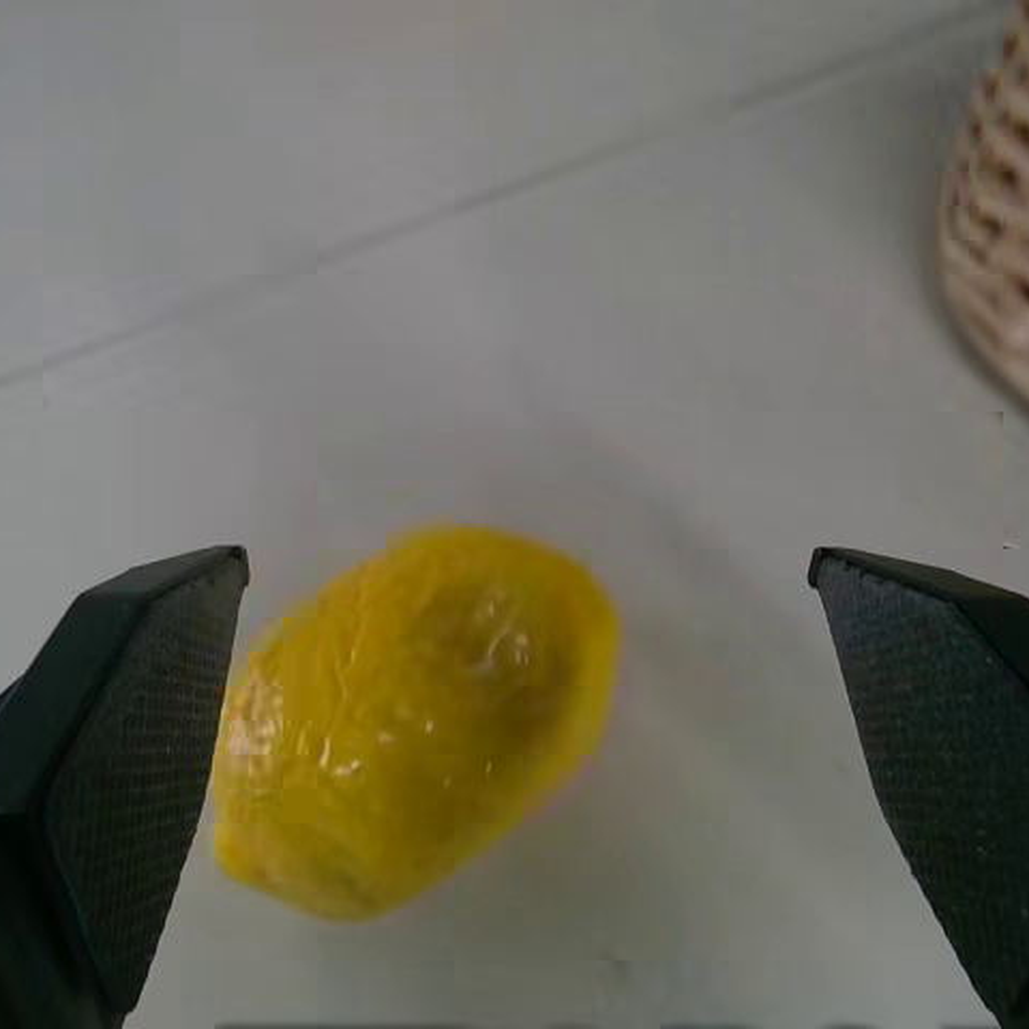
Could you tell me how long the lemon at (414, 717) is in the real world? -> Roughly 75 mm.
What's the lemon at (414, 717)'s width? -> Roughly 48 mm.
